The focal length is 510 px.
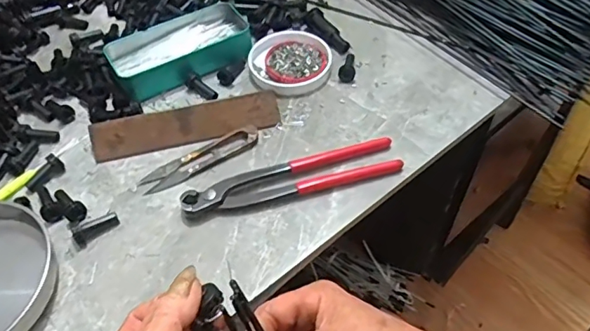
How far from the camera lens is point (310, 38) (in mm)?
576

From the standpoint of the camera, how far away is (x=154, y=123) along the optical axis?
0.496 meters

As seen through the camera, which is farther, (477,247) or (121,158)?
(477,247)

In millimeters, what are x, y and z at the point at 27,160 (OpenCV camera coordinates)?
(-269, -5, 512)

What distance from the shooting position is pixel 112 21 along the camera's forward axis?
642 millimetres

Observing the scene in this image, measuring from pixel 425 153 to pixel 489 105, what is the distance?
0.101 m

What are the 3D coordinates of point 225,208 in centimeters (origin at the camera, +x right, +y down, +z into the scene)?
(-6.1, 3.8, 44.4)

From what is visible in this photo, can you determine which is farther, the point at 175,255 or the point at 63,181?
the point at 63,181

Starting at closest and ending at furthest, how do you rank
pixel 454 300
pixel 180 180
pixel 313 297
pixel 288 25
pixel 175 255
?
pixel 313 297 → pixel 175 255 → pixel 180 180 → pixel 288 25 → pixel 454 300

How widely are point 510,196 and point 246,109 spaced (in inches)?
39.80

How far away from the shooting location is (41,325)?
1.288ft

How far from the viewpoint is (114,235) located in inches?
17.30

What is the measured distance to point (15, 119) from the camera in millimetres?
536

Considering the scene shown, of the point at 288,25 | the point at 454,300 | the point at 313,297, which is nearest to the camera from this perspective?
the point at 313,297

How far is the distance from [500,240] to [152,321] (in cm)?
122.3

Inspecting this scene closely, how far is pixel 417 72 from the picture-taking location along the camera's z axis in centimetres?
56.0

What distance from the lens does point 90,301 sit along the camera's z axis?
0.402 metres

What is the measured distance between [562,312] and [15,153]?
1.235 meters

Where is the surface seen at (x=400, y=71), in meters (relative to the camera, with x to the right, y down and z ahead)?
(0.116, -0.104, 0.559)

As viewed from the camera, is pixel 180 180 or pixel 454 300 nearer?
pixel 180 180

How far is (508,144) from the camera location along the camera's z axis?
1.522m

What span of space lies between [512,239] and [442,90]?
3.003 feet

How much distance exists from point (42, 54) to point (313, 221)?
40.1cm
